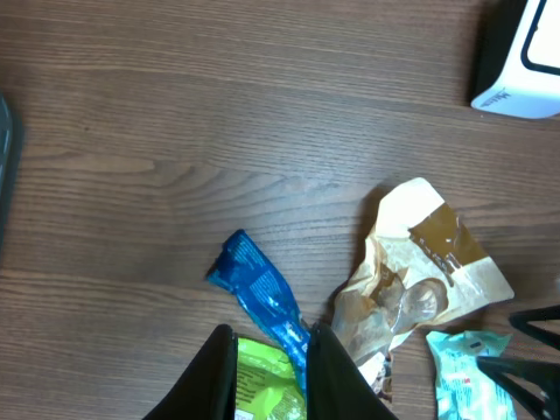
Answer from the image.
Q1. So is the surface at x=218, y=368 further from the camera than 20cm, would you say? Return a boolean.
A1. false

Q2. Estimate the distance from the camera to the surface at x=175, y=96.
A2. From where the picture was taken, the surface at x=175, y=96 is about 37.9cm away.

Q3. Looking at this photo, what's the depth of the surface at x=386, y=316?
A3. The camera is separated from the surface at x=386, y=316 by 33.8cm.

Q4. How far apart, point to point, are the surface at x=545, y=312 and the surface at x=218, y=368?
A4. Between the surface at x=545, y=312 and the surface at x=218, y=368, the distance is 39.3cm.

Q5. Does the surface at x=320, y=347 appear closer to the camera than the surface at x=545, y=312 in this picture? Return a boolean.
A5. true

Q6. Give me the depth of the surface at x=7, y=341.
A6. In this image, the depth of the surface at x=7, y=341 is roughly 36.4cm.

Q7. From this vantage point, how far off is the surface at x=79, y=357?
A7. Seen from the camera, the surface at x=79, y=357 lies at a depth of 37.1cm.

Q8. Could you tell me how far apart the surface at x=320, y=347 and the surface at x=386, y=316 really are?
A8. The surface at x=320, y=347 and the surface at x=386, y=316 sit about 27.9cm from each other.

